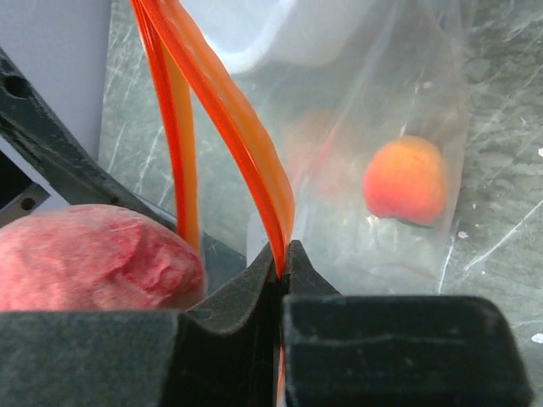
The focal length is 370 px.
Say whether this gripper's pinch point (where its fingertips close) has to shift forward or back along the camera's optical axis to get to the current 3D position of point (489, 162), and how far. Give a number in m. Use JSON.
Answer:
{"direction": "forward", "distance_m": 0.153}

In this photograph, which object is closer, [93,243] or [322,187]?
[93,243]

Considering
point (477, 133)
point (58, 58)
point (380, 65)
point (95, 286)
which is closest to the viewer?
point (95, 286)

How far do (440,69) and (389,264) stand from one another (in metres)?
0.19

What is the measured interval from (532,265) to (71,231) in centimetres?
33.7

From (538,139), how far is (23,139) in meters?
0.34

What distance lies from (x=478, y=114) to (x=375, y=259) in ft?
0.55

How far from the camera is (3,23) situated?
0.51 metres

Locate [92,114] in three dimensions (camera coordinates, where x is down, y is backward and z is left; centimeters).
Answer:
(-15.2, -64.5, 30.2)

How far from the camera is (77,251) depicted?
10.0 cm

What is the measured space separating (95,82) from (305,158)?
0.42m

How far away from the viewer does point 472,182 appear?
31.3cm

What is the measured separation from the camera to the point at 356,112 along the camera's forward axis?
1.211 feet

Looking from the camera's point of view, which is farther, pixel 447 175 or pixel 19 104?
pixel 447 175

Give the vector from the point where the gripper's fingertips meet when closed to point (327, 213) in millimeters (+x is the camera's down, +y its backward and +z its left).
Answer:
(-7, -255, -57)

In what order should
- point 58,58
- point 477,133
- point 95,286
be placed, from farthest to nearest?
1. point 58,58
2. point 477,133
3. point 95,286

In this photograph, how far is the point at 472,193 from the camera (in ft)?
1.03

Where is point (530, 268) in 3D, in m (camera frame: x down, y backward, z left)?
(0.055, -0.294, -0.220)

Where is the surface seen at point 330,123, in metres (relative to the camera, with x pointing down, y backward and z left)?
(-0.085, -0.388, -0.063)

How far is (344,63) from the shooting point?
371 mm

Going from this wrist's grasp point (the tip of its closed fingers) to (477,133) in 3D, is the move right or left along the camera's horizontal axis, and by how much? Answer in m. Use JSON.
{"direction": "right", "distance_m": 0.173}

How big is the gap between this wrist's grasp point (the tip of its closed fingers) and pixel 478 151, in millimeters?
244

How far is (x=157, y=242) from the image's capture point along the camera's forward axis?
0.11 metres

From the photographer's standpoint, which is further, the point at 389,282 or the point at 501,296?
the point at 389,282

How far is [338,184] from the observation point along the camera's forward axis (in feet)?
1.28

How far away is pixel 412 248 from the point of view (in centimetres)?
35.3

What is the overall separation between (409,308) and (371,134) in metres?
0.35
